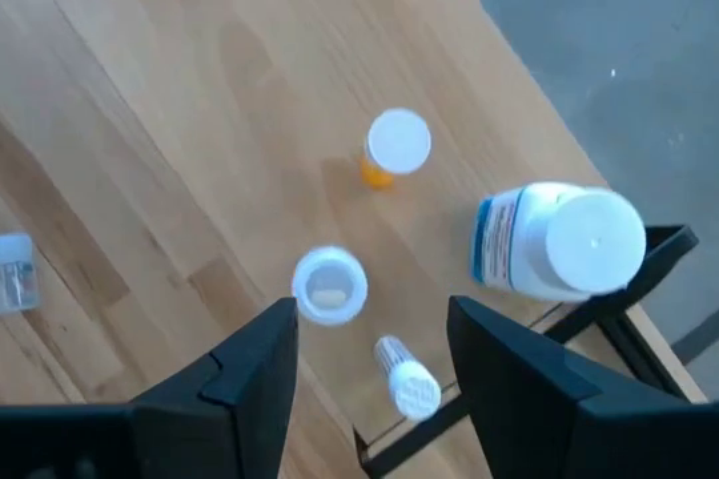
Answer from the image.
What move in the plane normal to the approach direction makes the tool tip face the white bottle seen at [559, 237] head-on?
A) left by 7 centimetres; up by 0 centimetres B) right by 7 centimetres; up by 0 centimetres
B
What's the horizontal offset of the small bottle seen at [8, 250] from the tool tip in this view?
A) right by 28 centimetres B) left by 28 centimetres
B
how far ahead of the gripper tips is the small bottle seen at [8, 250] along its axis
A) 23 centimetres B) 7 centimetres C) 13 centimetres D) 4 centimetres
A
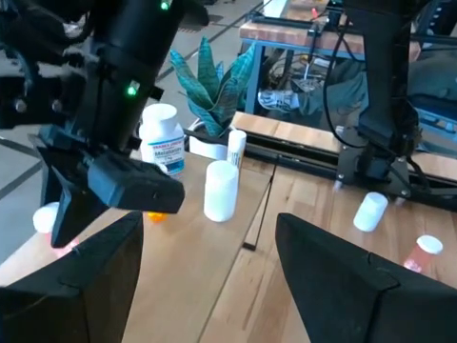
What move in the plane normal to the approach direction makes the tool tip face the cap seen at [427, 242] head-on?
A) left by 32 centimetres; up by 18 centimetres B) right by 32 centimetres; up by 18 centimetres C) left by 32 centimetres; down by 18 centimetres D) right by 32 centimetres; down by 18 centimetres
D
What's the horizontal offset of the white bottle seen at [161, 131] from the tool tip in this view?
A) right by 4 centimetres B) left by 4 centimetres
B
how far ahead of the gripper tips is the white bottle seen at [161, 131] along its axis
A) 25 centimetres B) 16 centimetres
A
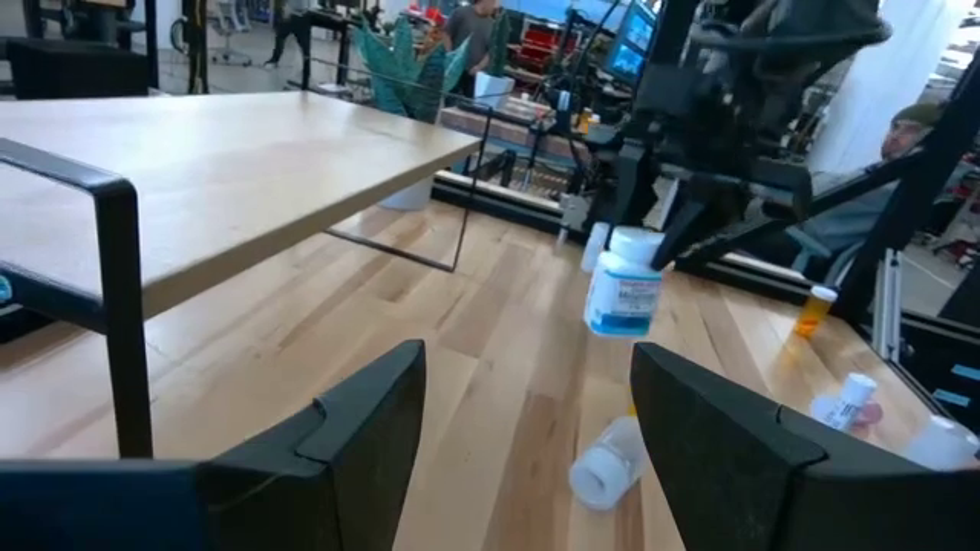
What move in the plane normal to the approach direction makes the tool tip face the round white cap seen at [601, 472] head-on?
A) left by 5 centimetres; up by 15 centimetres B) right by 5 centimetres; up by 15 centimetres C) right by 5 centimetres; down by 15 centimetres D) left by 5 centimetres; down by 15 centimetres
C
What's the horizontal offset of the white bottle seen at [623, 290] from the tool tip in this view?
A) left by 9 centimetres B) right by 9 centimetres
B
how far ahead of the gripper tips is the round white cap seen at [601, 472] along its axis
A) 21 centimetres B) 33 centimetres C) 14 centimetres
C
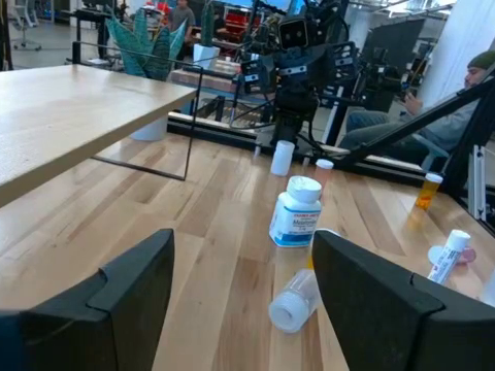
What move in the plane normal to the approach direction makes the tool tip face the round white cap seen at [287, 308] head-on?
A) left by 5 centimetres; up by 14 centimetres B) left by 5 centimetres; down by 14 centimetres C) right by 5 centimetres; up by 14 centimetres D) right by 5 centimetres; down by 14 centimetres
D
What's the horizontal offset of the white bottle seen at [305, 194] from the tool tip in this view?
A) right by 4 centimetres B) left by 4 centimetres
A
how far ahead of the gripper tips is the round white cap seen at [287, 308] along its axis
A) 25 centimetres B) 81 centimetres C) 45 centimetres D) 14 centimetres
D
